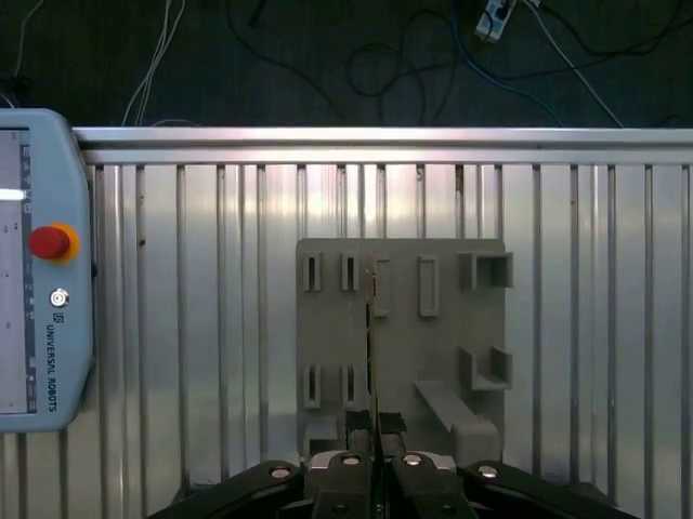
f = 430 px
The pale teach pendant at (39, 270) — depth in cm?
Approximately 38.4 centimeters.
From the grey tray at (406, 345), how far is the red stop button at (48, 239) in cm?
33.6 centimeters
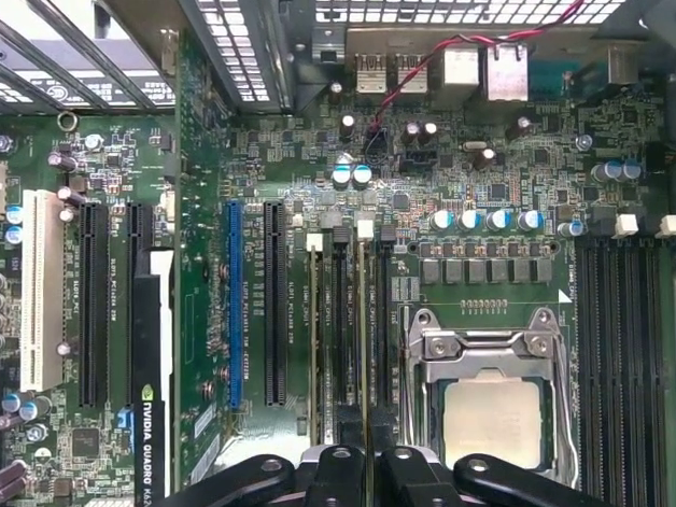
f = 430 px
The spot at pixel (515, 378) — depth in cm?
Approximately 19.0 centimeters.
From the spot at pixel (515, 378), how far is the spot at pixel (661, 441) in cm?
7.6 centimeters
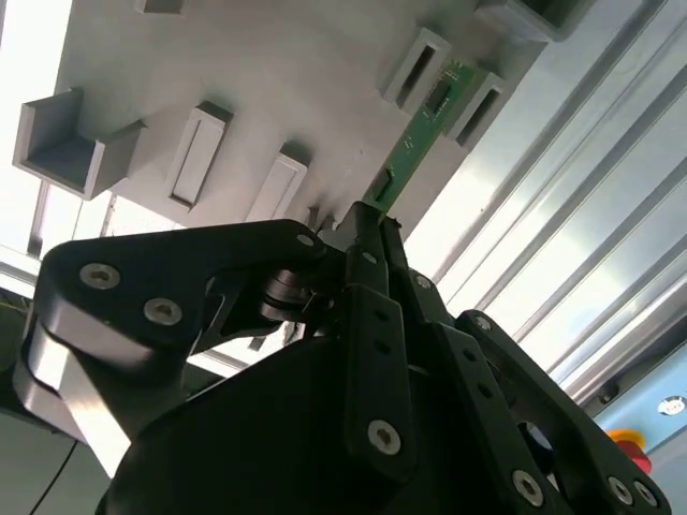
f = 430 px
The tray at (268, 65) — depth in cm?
Approximately 21.0 centimeters.
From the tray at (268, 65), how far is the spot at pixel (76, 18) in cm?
9.4 centimeters
